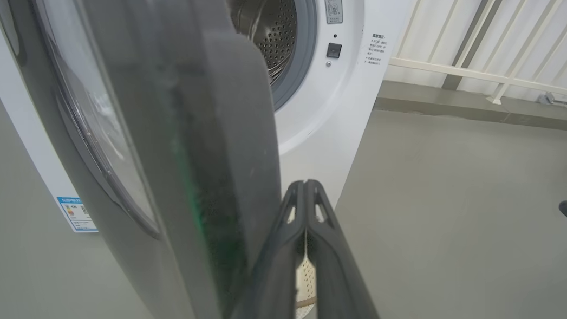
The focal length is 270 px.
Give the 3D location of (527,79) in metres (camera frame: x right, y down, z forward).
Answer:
(1.567, -0.517, 1.546)

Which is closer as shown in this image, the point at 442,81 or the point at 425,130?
the point at 425,130

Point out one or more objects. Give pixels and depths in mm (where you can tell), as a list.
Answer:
- door (175, 118)
- white railing (500, 80): 1512 mm

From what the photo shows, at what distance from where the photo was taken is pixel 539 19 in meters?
1.302

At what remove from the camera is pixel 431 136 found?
126.3 centimetres

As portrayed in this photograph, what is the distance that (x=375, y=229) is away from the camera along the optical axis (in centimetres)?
76.0

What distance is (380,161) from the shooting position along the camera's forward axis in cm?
104.1

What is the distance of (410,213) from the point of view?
830 mm

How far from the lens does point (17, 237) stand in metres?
0.631

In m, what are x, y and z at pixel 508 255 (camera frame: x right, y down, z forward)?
(0.684, 0.294, 0.730)

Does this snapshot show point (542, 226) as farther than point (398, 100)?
No

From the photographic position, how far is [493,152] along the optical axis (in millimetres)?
1219

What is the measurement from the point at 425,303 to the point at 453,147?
882 mm

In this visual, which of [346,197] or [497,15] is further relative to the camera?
[497,15]

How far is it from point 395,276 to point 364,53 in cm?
54.4

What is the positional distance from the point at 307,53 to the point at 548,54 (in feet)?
6.321

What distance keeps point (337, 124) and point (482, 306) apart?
0.592 meters

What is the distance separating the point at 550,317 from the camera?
592 millimetres
